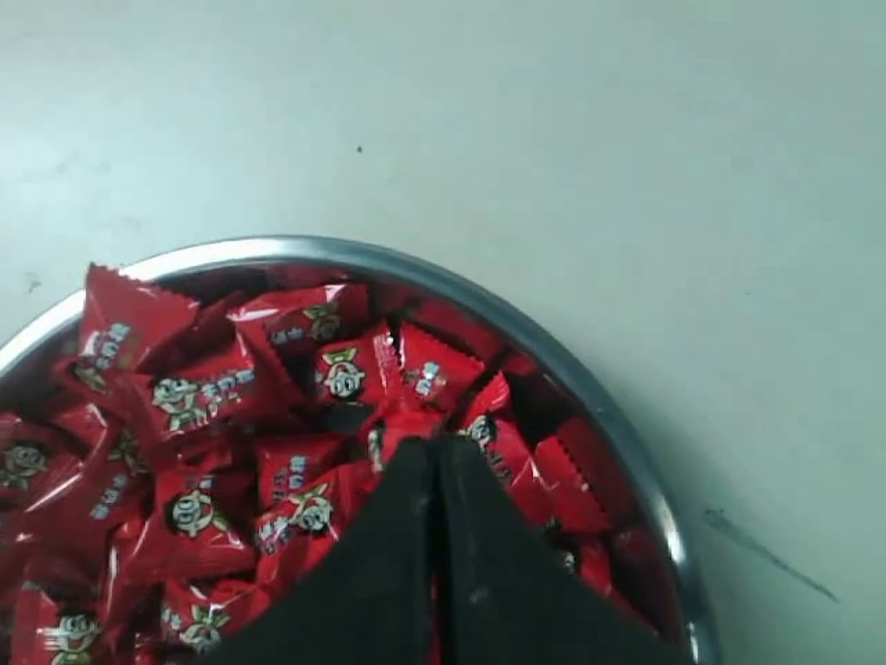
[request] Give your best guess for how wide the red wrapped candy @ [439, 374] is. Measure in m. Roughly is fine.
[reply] 0.02 m
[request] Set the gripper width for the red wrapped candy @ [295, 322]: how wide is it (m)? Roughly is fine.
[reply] 0.02 m
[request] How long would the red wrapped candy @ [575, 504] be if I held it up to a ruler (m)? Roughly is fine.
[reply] 0.03 m
